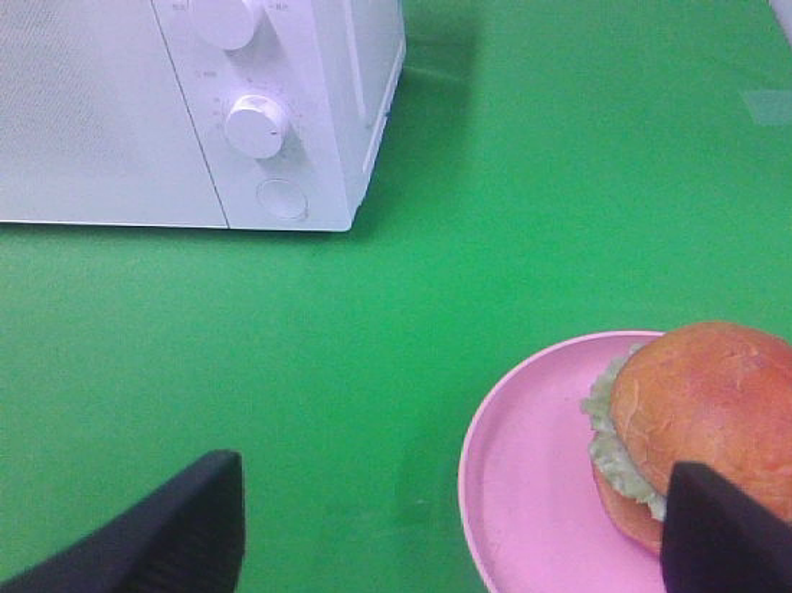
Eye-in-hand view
Should the operator aim the camera further left or right to push the burger out of the frame sooner?
left

If the camera pans right, will the burger drift toward the middle of the frame?
yes

